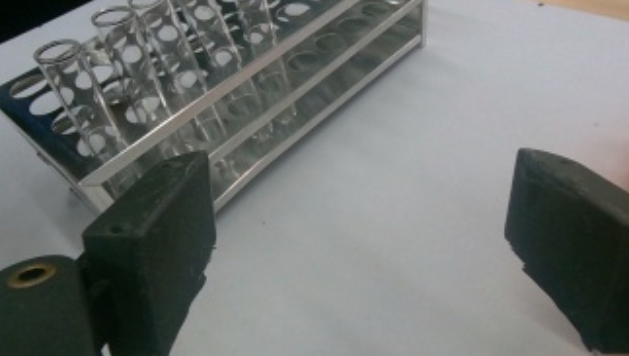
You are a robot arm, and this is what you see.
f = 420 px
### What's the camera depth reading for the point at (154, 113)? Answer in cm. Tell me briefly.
The distance between the lens and the point at (154, 113) is 18.4 cm.

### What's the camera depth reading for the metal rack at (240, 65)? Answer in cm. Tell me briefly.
The distance between the lens and the metal rack at (240, 65) is 19.9 cm.

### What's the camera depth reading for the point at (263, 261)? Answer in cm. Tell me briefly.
The distance between the lens and the point at (263, 261) is 21.2 cm.

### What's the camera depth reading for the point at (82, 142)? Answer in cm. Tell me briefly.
The distance between the lens and the point at (82, 142) is 17.7 cm.

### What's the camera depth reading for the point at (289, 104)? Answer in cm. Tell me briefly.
The distance between the lens and the point at (289, 104) is 23.2 cm.

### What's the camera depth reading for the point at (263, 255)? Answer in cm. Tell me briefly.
The distance between the lens and the point at (263, 255) is 21.5 cm.

